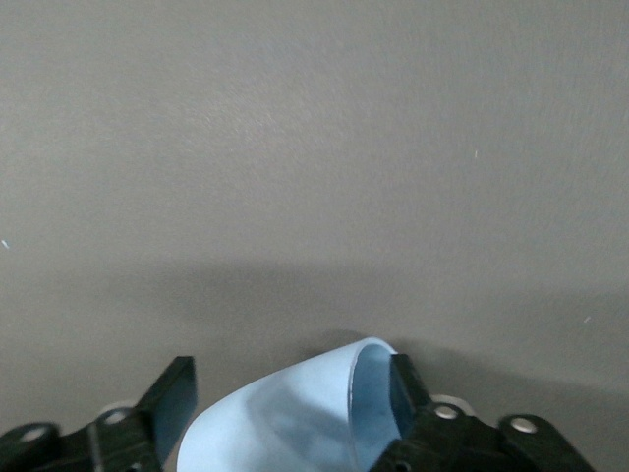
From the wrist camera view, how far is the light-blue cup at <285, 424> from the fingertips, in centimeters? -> 2.1 centimetres
